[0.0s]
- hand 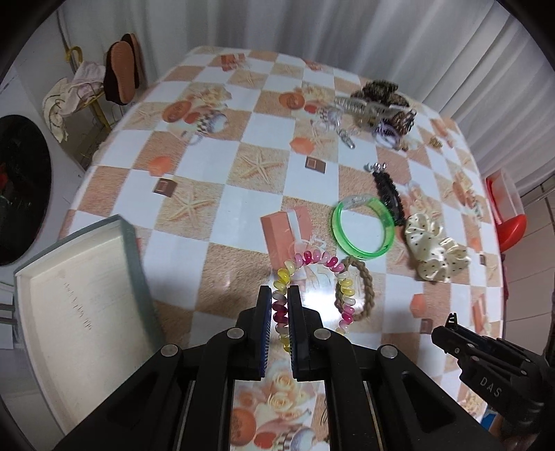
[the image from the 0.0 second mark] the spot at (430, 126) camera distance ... 35.6 cm
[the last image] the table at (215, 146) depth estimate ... 23.5 cm
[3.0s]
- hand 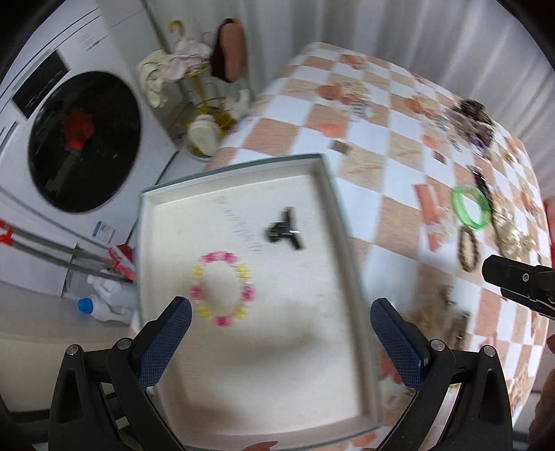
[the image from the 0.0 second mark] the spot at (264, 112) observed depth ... 26.8 cm
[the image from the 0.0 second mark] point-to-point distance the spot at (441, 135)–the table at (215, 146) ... 48.9 cm
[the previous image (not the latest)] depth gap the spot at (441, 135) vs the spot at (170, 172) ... 14.1 cm
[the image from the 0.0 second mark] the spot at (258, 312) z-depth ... 9.5 cm
